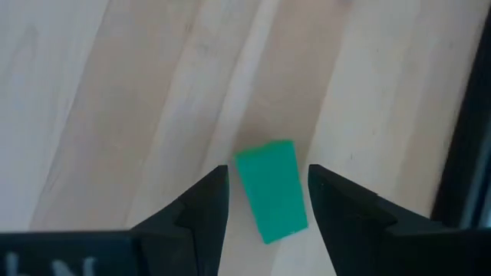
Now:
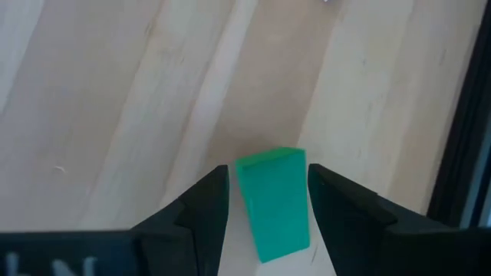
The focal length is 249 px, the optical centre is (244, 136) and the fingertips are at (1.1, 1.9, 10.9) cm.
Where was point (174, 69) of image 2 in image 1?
[207, 67]
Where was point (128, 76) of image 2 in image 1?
[169, 74]
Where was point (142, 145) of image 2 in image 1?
[179, 137]
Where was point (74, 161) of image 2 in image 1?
[124, 151]
